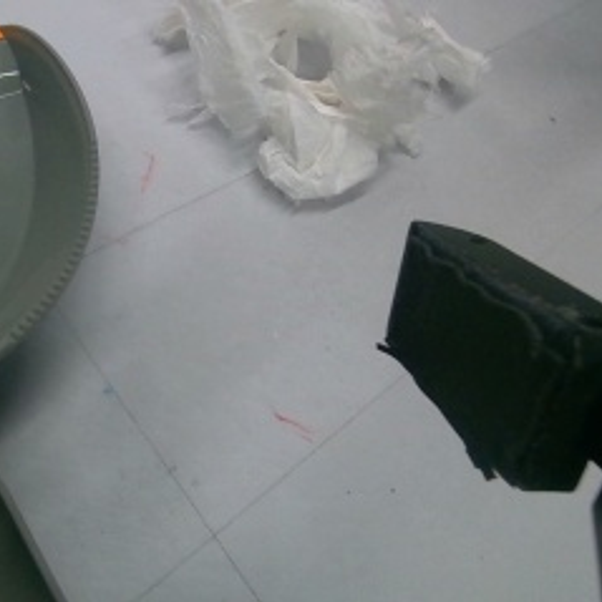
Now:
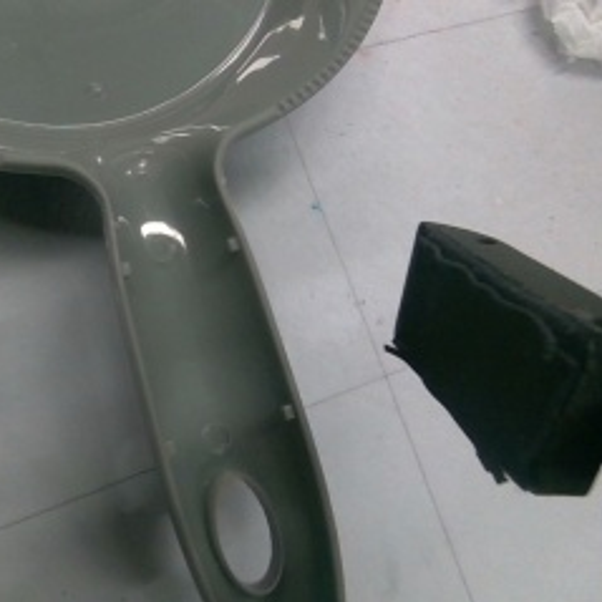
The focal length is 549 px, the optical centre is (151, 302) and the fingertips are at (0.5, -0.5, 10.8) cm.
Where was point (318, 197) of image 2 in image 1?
[109, 381]
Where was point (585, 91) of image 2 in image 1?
[320, 223]
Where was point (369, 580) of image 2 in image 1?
out of view
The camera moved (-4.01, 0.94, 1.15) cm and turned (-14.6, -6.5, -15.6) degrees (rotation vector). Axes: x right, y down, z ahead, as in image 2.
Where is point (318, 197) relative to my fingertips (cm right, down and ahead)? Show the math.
Match in image 1: (109, 381)
Lens distortion: small
Without the rotation = (109, 381) rotated by (14.6, 6.5, 15.6) degrees = (170, 236)
Parallax in x = 170 - 318 = -148 px
Pixels from centre = 170 - 151 = 19 px
Depth = (focal length × move right - pixels from centre × move ahead) / parallax = (549 × (-4.01) - 19 × 1.15) / (-148) = (-2201.49 - 21.85) / (-148) = -2223.34 / (-148) = 15.0 cm
Right of the camera = (x - centre x) × depth / focal length = (318 - 151) × 15.0 / 549 = 4.6 cm
Down from the camera = (y - centre y) × depth / focal length = (197 - 302) × 15.0 / 549 = -2.9 cm
Offset = (right, down, depth) - fingertips = (4.6, -2.9, 15.0) - (0.5, -0.5, 10.8) = (4.1, -2.4, 4.2) cm
Between the fingers? no
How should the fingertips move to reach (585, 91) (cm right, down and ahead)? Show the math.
Match in image 1: (320, 223)
Lens distortion: small
Without the rotation = (320, 223) rotated by (14.6, 6.5, 15.6) degrees = (441, 131)
Parallax in x = 441 - 585 = -144 px
Pixels from centre = 441 - 151 = 290 px
Depth = (focal length × move right - pixels from centre × move ahead) / parallax = (549 × (-4.01) - 290 × 1.15) / (-144) = (-2201.49 - 333.5) / (-144) = -2534.99 / (-144) = 17.6 cm
Right of the camera ≈ 14.1 cm
Down from the camera ≈ -6.8 cm
Offset = (right, down, depth) - fingertips = (14.1, -6.8, 17.6) - (0.5, -0.5, 10.8) = (13.6, -6.3, 6.8) cm
Between the fingers? no
